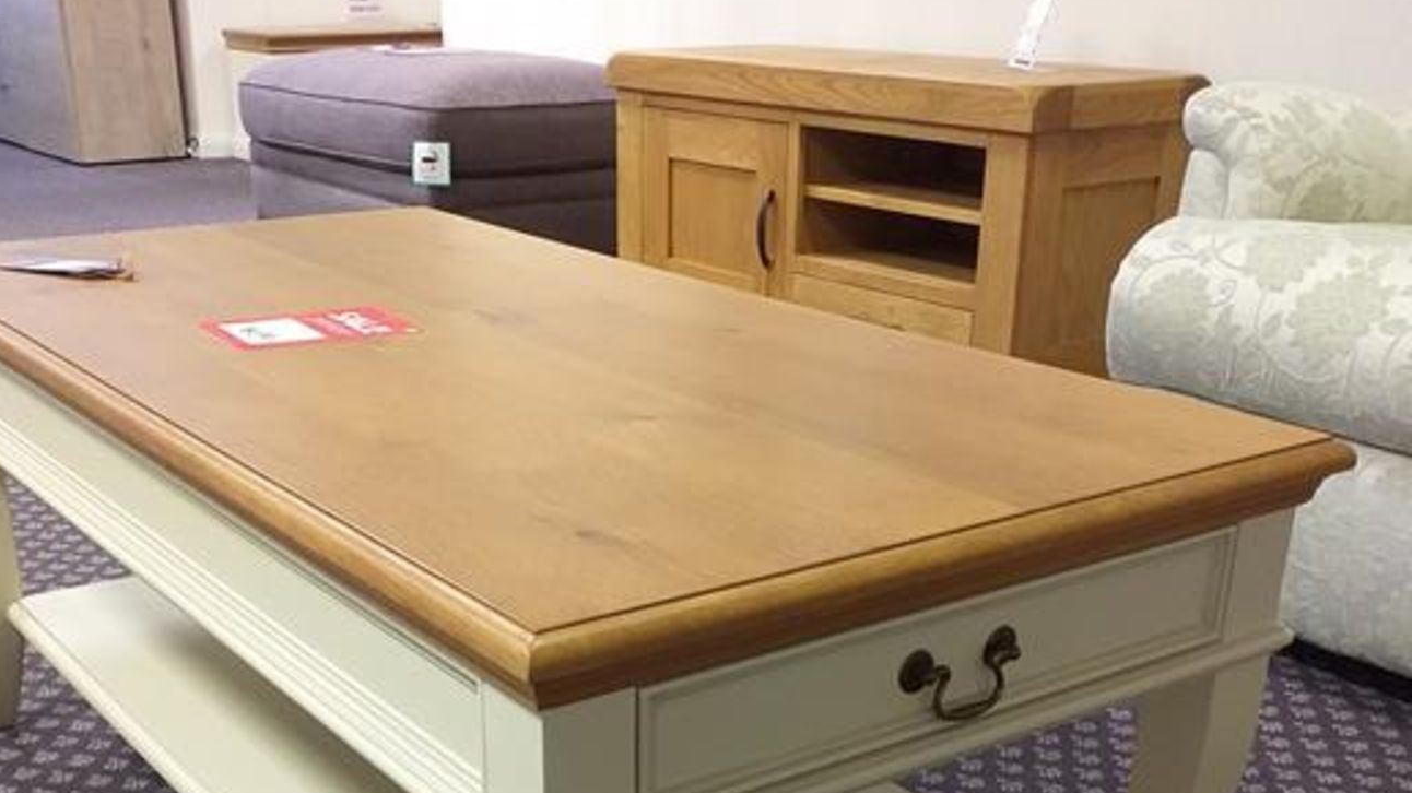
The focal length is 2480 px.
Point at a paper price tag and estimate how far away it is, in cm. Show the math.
Pixel: (310, 329)
Endpoints: (202, 329), (414, 322)
Size in the image = √((414 - 202)² + (329 - 322)²) = 212 px
Physical size ≈ 17.9 cm
Distance from the camera = focal length × physical size / size in the image = 2480 × 17.9 / 212 = 209.4 cm
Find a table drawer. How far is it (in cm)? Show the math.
Pixel: (869, 664)
Endpoints: (638, 765), (1226, 576)
Size in the image = √((1226 - 638)² + (765 - 576)²) = 618 px
Physical size ≈ 39.2 cm
Distance from the camera = focal length × physical size / size in the image = 2480 × 39.2 / 618 = 157.3 cm
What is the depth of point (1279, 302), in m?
2.610
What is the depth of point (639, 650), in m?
1.426
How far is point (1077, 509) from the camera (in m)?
1.606
